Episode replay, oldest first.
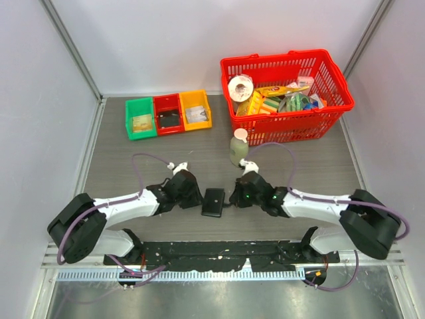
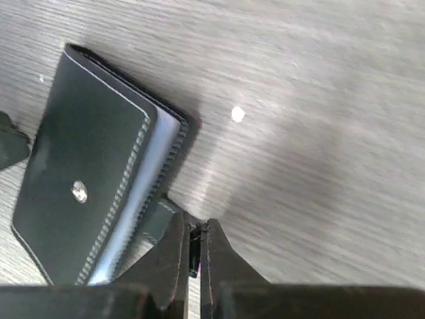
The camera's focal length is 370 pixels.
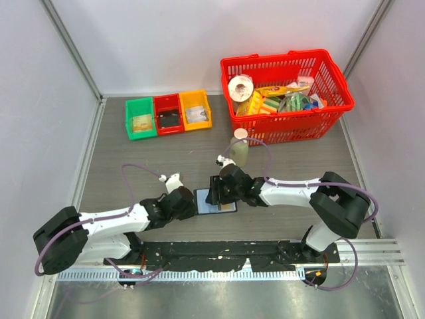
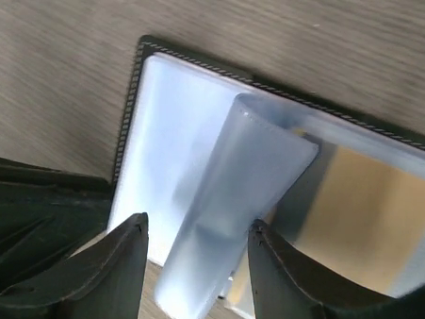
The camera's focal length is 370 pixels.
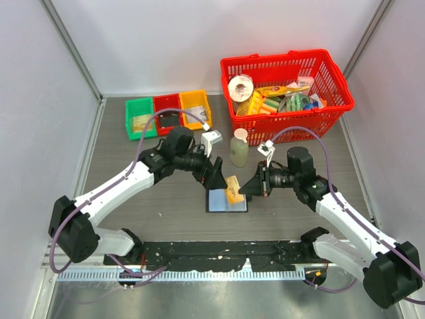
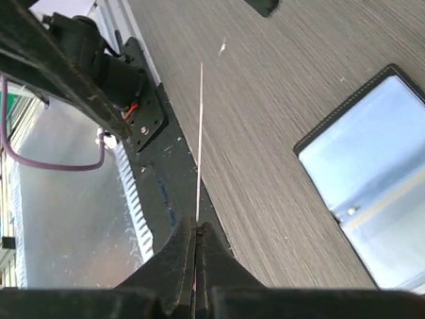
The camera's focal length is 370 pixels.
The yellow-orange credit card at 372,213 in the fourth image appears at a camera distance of 130 millimeters.
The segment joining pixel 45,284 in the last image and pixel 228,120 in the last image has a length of 454 millimeters.
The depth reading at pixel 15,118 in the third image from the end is 232 millimeters.
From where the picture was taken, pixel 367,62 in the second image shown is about 136 millimeters away.
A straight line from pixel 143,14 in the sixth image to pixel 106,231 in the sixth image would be 342 millimeters long.
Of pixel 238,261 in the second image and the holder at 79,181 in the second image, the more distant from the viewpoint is the holder at 79,181 in the second image.
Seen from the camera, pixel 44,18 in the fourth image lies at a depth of 201 millimeters.
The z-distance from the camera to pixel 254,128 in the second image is 156 millimeters.
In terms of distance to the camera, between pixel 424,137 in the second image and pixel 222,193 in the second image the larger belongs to pixel 222,193 in the second image.
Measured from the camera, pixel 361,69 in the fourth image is 130 millimeters away.
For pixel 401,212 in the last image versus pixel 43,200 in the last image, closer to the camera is pixel 401,212 in the last image.
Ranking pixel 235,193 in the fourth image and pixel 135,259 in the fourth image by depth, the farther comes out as pixel 235,193 in the fourth image.
